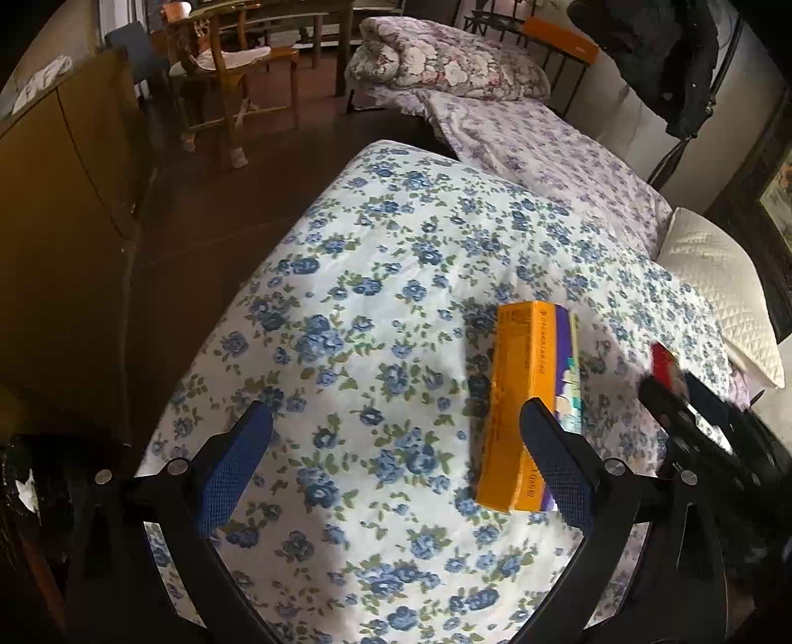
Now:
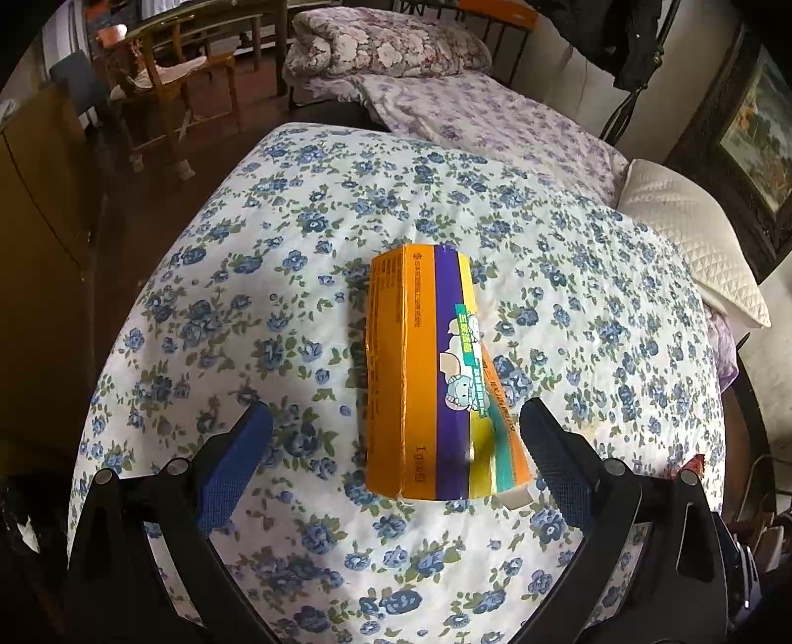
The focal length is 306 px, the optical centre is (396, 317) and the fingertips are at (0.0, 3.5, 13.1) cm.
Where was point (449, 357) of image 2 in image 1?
[562, 400]
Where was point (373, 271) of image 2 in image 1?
[497, 316]
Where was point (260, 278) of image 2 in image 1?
[381, 303]
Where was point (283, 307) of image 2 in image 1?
[406, 335]
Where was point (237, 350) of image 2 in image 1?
[361, 371]
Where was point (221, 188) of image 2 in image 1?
[327, 198]
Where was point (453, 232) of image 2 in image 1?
[546, 282]
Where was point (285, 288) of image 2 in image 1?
[407, 316]
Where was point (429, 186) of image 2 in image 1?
[524, 233]
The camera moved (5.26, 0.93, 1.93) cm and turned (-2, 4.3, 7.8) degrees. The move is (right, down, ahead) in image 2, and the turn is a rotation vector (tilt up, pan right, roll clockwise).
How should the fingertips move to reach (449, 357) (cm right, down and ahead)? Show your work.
Same point in image 1: (562, 400)
Lens distortion: too large to triangulate
Estimated depth ~ 11.0 cm
Right of the camera = (x - centre x) * depth / focal length = (449 - 396) * 11.0 / 306 = 1.9 cm
Down from the camera = (y - centre y) * depth / focal length = (357 - 317) * 11.0 / 306 = 1.4 cm
Offset = (right, down, depth) - fingertips = (1.9, 1.4, 11.0) - (0.0, 3.5, 13.1) = (1.9, -2.1, -2.1) cm
Between the fingers? no
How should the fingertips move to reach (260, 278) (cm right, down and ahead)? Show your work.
Same point in image 1: (381, 303)
Lens distortion: too large to triangulate
Estimated depth ~ 15.8 cm
Right of the camera ~ -7.6 cm
Down from the camera ~ -2.2 cm
Offset = (right, down, depth) - fingertips = (-7.6, -2.2, 15.8) - (0.0, 3.5, 13.1) = (-7.6, -5.7, 2.7) cm
Between the fingers? no
